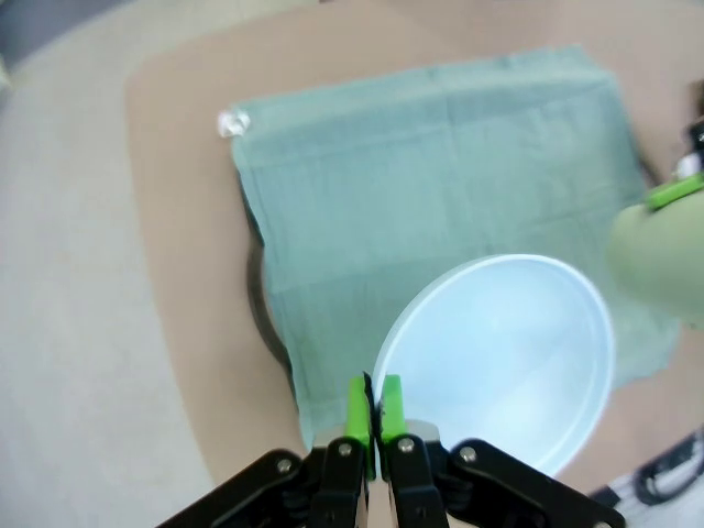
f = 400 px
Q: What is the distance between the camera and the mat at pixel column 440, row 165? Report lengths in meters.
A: 0.343 m.
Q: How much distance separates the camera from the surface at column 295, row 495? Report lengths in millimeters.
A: 100 mm.
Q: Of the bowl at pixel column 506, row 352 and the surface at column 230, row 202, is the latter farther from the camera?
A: Yes.
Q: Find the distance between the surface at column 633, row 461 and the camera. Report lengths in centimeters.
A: 37.6 cm.
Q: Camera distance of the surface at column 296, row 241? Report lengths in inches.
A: 13.0 in.
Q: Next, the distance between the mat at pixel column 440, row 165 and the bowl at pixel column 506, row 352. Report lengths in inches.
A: 8.9 in.
